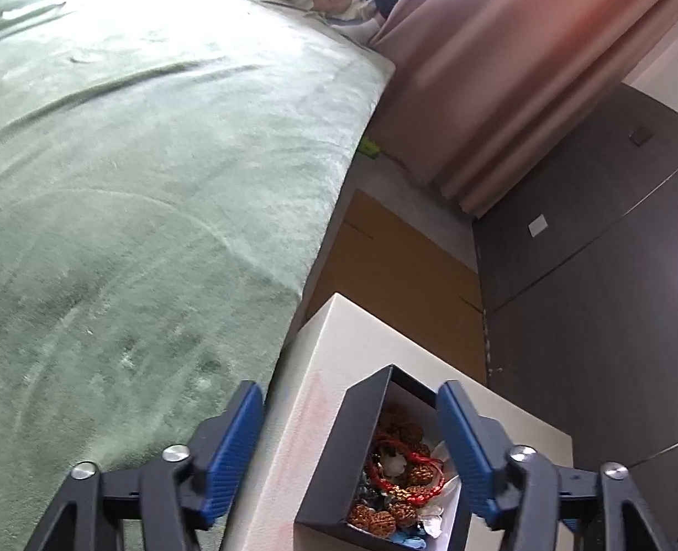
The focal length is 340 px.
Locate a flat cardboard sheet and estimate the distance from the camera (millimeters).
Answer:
(394, 256), 1187 millimeters

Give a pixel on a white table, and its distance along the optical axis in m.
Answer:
(324,355), 0.270 m

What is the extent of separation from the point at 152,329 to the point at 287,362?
0.398 ft

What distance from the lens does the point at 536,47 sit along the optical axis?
987 mm

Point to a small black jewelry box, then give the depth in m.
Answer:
(340,451), 0.199 m

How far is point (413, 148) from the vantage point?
4.874ft

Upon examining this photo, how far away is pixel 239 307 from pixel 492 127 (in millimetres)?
1466

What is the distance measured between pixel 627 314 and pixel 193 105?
1.069m

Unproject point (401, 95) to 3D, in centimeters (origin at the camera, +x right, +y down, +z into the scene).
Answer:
(26.9, -79.8, 134.2)

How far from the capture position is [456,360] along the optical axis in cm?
104.6

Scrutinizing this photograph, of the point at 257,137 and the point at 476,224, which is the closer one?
the point at 257,137

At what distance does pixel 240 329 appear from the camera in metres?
0.246

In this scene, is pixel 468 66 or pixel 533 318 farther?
pixel 468 66

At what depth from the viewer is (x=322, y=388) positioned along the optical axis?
25.2cm

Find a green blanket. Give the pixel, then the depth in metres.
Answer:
(97, 189), 0.236 metres

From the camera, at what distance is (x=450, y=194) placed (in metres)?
1.580

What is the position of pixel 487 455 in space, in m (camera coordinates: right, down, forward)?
(0.040, 0.048, 0.076)

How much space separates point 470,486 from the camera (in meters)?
0.077

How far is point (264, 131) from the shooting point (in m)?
0.420

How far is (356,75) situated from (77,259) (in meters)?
0.854

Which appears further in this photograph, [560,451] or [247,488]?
[560,451]
